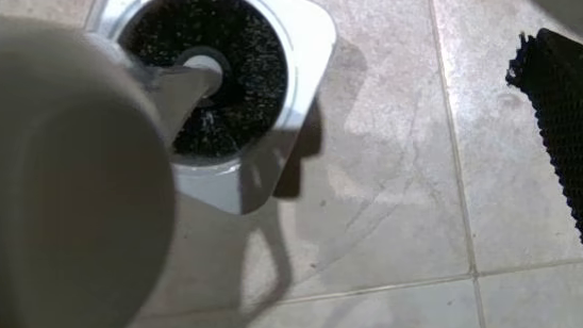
How far is the surface at (276, 278) from the surface at (479, 77), in centimeters? Reply in plain English.
approx 17.6 centimeters
does the surface at (479, 77) sit further than 100 centimeters away from the lens
(yes/no)
no
Find the depth of the surface at (290, 308). Answer in centimeters. Reply in plain English.
About 45.1 centimeters from the camera.
How far back from the lens is the surface at (576, 302), in centimeters? Reply in plain English.
Close to 45.2 centimeters.
How far does the camera sit from the surface at (470, 123), in centimeters? Reply in plain English.
It's about 43.4 centimeters away.
